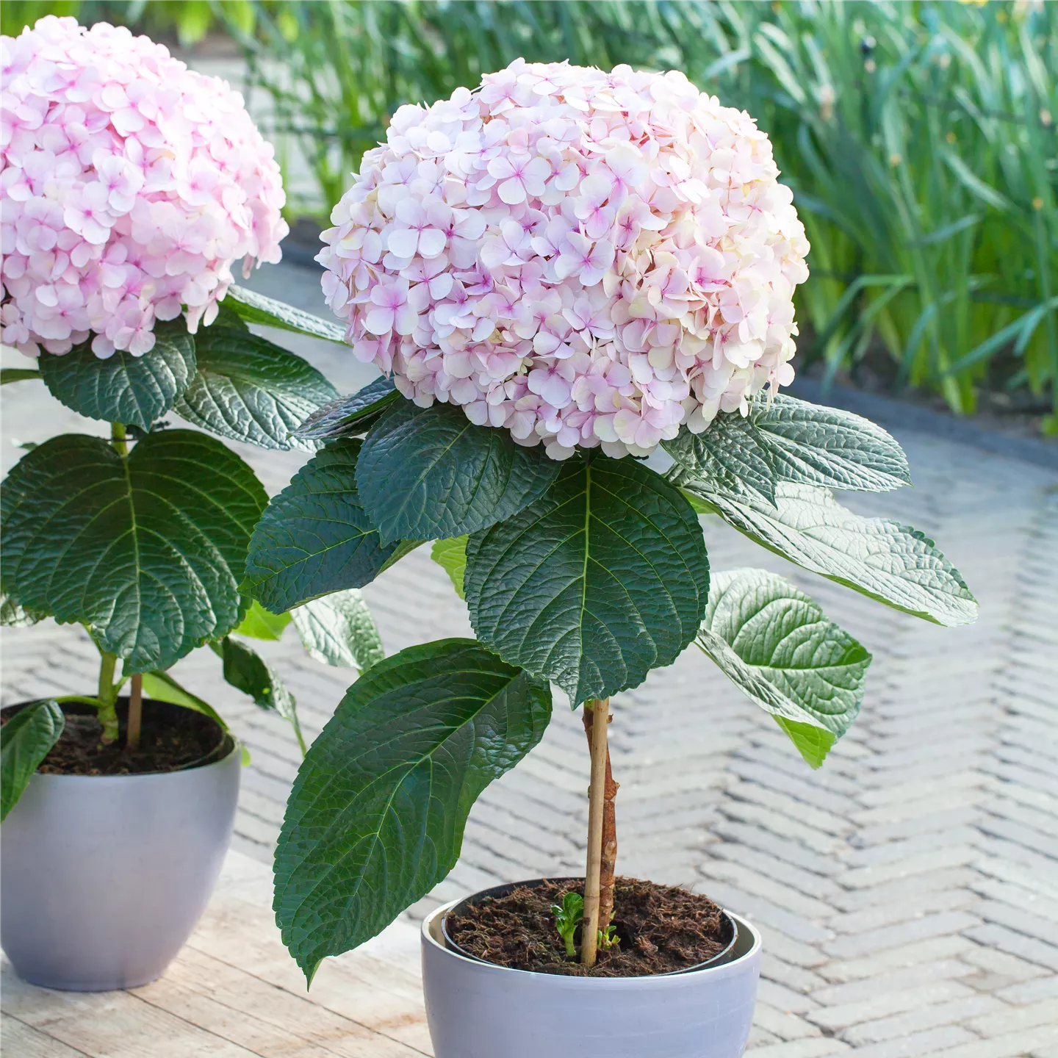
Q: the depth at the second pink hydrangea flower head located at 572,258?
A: Estimated at 1.06 metres.
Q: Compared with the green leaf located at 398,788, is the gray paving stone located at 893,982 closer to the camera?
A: No.
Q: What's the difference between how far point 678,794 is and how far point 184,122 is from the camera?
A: By about 0.69 metres.
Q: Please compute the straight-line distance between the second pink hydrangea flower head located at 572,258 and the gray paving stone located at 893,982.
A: Roughly 0.76 metres.
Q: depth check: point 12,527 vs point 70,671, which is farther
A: Point 70,671 lies farther out.
